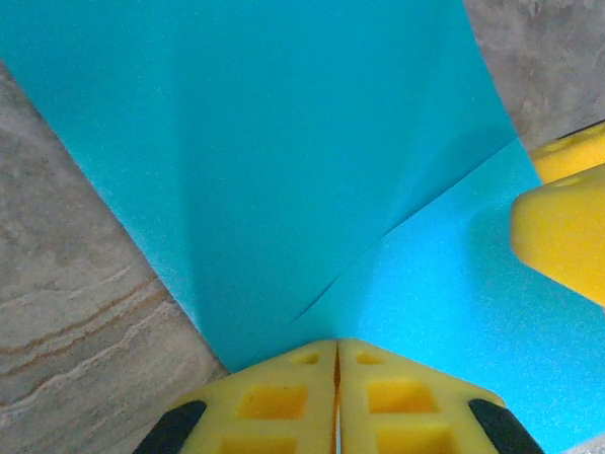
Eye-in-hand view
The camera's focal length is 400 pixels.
need the TCP aimed at the paper located at (304, 139), camera frame up or down? Answer in a sentence.
Go up to aim at the paper located at (304, 139).
How much further along its pointing direction must the tool tip go to reach the level of the paper located at (304, 139), in inches? Answer in a sentence.
It's 0.5 inches.
